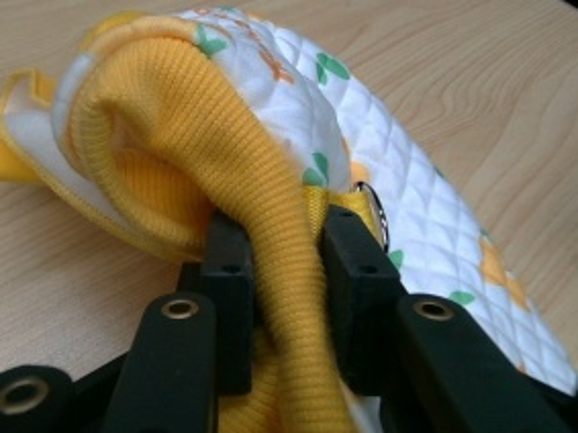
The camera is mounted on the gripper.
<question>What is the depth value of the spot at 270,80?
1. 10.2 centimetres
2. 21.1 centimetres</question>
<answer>1</answer>
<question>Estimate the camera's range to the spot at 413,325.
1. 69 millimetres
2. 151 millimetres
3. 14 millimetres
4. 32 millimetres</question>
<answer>1</answer>
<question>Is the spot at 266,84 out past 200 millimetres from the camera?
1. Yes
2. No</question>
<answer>2</answer>
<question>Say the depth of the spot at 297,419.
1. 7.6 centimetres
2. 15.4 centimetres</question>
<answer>1</answer>
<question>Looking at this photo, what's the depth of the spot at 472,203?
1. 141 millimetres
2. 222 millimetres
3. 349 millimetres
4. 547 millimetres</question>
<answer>2</answer>
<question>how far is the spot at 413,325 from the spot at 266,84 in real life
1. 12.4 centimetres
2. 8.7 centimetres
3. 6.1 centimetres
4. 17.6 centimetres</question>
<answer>3</answer>
